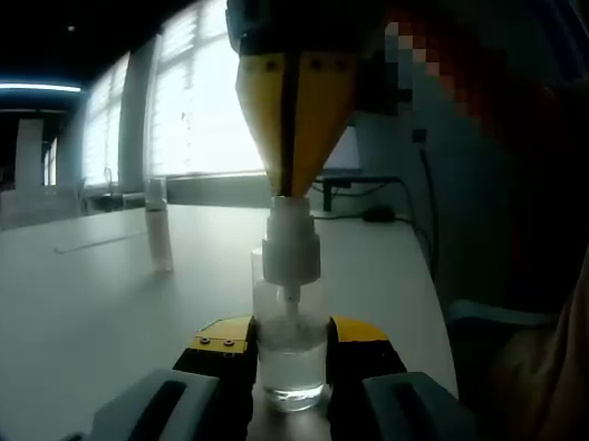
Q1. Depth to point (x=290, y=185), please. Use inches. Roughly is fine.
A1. Its depth is about 3 inches.

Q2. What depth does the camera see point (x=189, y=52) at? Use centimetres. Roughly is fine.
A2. Point (x=189, y=52) sits about 161 centimetres away.

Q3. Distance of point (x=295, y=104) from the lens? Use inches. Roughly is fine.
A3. Looks like 3 inches.

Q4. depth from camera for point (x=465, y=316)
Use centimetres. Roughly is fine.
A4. Roughly 24 centimetres from the viewpoint.

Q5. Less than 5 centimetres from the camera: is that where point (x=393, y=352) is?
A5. No

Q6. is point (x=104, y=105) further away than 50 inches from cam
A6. Yes

